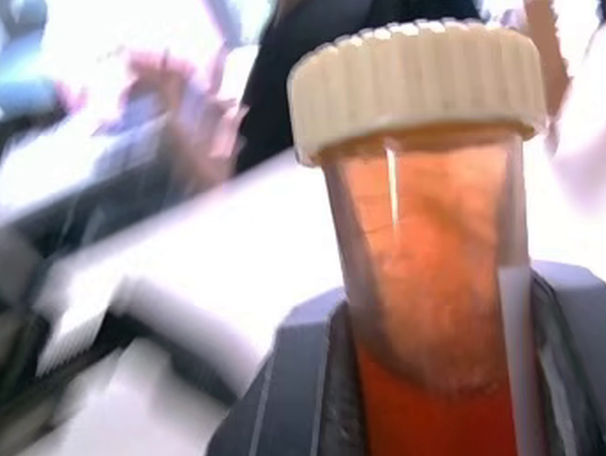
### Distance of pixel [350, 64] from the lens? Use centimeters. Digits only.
8.3

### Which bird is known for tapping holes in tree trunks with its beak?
The woodpecker

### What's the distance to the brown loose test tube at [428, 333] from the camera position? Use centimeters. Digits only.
8.2

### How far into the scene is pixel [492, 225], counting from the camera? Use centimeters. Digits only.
8.3

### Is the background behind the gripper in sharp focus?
No, it's blurry

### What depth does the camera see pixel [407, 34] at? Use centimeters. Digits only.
8.1

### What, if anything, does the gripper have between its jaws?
A clear container with reddish-orange contents

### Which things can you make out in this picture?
A capped container, dark gripper fingers, a white surface, and blurry people

